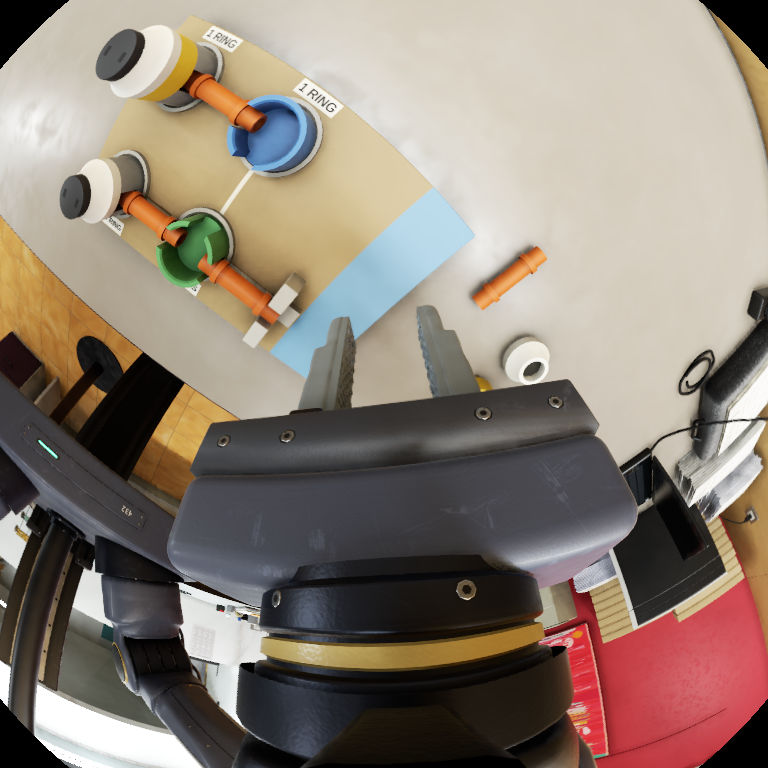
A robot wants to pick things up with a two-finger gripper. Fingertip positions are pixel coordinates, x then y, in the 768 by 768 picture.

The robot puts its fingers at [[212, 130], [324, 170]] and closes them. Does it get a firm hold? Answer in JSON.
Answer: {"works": true}

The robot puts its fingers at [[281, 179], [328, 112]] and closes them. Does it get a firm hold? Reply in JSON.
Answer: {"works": false, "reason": "off_balance"}

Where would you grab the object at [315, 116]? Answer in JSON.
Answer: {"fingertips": [[215, 129], [252, 84]]}

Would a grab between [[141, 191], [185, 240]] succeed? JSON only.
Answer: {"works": false, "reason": "too_narrow"}

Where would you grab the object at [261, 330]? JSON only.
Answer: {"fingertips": [[146, 245], [181, 183]]}

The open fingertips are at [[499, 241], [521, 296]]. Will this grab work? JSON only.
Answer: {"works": true}

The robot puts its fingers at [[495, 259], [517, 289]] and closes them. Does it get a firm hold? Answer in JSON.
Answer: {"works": true}

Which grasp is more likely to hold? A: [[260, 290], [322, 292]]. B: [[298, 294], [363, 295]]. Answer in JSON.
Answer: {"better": "A", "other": "finger_hits_object"}

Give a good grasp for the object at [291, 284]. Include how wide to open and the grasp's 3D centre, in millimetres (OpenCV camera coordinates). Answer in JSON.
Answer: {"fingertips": [[257, 275], [324, 300]], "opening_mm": 56, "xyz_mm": [-70, -72, 208]}

